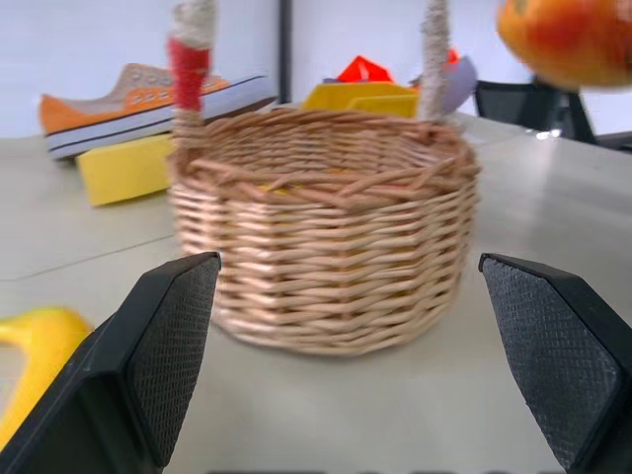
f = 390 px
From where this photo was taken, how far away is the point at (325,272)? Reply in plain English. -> Seen from the camera, the point at (325,272) lies at a depth of 0.193 m.
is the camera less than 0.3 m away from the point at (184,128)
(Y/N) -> Y
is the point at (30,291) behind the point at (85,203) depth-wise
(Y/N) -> N
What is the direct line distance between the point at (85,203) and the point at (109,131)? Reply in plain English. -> Going straight from the point at (85,203) to the point at (109,131) covers 0.094 m.
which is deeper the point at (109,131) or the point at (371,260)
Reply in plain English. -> Of the point at (109,131) and the point at (371,260), the one with the larger depth is the point at (109,131).
